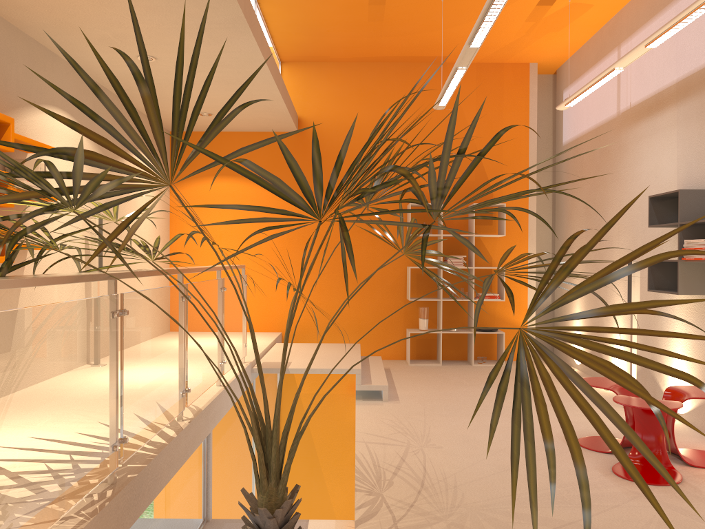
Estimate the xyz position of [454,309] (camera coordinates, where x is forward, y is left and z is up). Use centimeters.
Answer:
(792, -133, -58)

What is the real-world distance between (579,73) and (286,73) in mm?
3625

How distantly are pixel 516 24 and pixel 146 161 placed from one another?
5668 millimetres

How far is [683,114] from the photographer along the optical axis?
4989mm

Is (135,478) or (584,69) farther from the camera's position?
(584,69)

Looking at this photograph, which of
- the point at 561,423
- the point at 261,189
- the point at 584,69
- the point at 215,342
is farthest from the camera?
the point at 261,189

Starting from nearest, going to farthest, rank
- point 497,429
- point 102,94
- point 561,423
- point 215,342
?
point 561,423 → point 102,94 → point 215,342 → point 497,429

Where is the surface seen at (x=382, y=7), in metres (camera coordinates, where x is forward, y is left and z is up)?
(6.18, -0.30, 2.59)

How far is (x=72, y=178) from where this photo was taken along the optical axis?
1.81m

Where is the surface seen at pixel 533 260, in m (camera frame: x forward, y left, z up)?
(7.90, -2.34, 0.06)

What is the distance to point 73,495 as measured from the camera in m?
2.17

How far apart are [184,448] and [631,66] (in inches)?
209

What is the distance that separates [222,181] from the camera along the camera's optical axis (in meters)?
7.92

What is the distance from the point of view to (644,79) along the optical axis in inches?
223

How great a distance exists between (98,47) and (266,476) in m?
3.75

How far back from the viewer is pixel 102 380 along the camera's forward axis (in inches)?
94.9

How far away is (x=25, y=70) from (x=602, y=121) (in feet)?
18.2

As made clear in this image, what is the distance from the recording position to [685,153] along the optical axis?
4.95 meters

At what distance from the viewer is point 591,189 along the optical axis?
6947mm

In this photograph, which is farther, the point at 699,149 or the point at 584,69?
the point at 584,69

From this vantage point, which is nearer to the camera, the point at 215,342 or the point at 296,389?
the point at 215,342

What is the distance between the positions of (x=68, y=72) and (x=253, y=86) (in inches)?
63.1

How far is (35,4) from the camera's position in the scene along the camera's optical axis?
396cm
